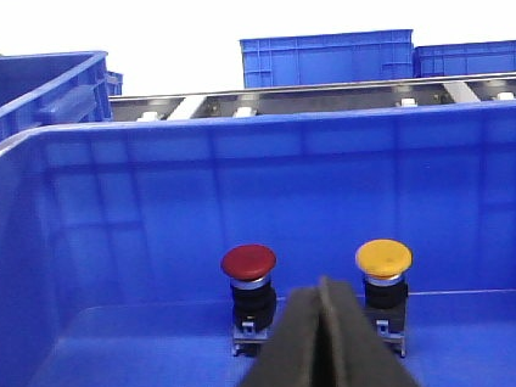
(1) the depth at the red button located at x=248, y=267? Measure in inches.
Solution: Approx. 16.6 in.
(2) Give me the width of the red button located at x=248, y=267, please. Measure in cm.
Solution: Approx. 3.9 cm.
